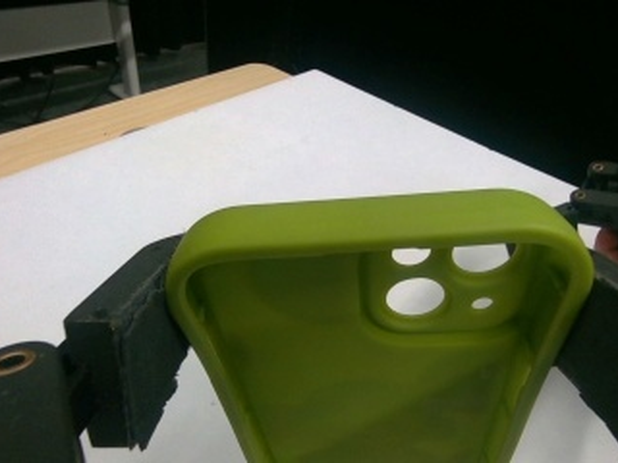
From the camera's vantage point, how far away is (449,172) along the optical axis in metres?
0.405

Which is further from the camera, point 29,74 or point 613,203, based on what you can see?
point 29,74

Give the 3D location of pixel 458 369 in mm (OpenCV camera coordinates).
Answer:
(34, 31, 92)

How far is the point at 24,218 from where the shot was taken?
29.2cm

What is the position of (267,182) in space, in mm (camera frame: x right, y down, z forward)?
(-35, -42, 358)

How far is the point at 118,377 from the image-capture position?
0.066 meters

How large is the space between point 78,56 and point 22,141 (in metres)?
1.867

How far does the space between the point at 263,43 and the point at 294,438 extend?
1634mm

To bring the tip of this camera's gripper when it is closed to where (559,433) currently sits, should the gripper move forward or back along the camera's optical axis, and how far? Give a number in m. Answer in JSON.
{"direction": "forward", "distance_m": 0.111}

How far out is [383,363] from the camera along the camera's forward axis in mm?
92

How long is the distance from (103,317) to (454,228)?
57mm

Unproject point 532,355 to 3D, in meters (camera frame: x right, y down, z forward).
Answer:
(0.046, 0.026, 0.084)

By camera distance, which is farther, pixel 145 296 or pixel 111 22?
pixel 111 22

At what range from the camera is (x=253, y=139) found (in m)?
0.405

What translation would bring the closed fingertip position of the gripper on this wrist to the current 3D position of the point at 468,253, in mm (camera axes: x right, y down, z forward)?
(110, 10, 209)

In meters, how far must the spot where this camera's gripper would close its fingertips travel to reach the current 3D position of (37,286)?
0.226

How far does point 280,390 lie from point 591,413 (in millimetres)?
229

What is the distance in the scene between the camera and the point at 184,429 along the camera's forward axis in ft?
0.668

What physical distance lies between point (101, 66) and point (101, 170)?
1.974 meters

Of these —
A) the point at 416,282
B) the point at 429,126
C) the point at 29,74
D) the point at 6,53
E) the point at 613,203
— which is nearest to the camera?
the point at 613,203

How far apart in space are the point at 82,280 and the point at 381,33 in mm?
1024

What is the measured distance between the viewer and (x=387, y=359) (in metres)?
0.092

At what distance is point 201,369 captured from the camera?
8.94 inches

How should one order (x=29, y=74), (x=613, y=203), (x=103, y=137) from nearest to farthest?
(x=613, y=203) < (x=103, y=137) < (x=29, y=74)

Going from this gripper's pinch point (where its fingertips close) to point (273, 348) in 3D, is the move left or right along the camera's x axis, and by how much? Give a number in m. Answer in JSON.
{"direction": "left", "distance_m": 0.022}

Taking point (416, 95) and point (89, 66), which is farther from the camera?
point (89, 66)

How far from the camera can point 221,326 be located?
0.087 m
